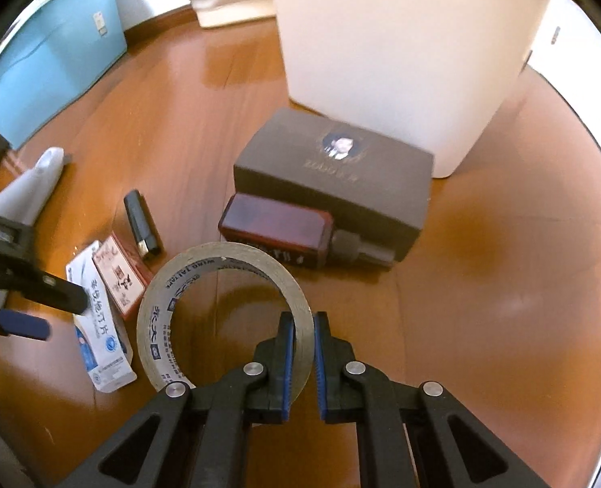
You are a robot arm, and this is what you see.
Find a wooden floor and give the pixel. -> <507, 284>
